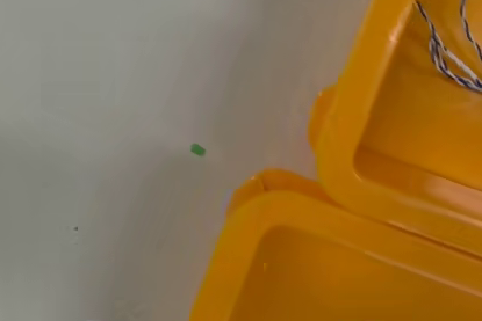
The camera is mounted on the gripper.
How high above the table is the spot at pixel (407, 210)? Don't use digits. seven centimetres
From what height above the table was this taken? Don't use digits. twenty-four centimetres
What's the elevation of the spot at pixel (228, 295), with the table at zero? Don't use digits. seven centimetres
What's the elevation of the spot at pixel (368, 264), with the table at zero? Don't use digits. zero centimetres
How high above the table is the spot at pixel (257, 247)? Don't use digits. seven centimetres
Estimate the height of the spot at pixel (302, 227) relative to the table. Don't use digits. seven centimetres
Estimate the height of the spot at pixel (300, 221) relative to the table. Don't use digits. seven centimetres
